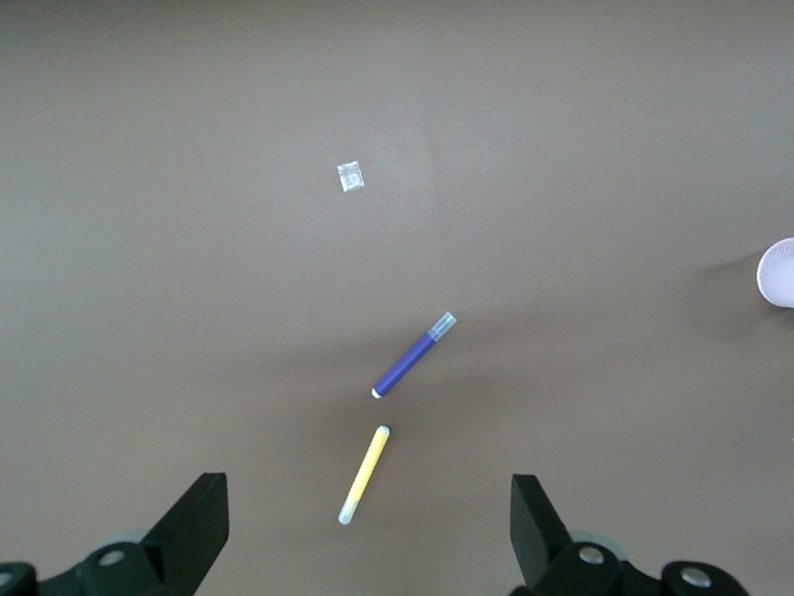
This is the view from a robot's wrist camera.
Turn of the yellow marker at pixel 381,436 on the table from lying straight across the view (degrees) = 67°
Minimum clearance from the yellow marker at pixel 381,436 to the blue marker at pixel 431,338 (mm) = 36mm
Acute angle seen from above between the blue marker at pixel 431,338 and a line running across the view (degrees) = 45°
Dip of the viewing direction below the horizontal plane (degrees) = 83°
